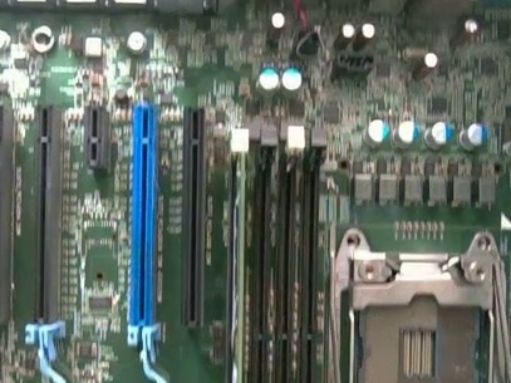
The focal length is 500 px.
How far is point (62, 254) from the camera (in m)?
0.21
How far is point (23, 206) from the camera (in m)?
0.21
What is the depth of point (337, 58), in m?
0.20
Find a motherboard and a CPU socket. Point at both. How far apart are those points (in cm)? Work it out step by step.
Motherboard: pixel (308, 217), depth ≈ 20.7 cm
CPU socket: pixel (419, 353), depth ≈ 20.8 cm
Difference in the image plane ≈ 7.4 cm
Depth difference = 20.8 - 20.7 = 0.1 cm
Total distance = √(difference in the image plane² + depth difference²) = √(7.4² + 0.1²) = 7.4 cm
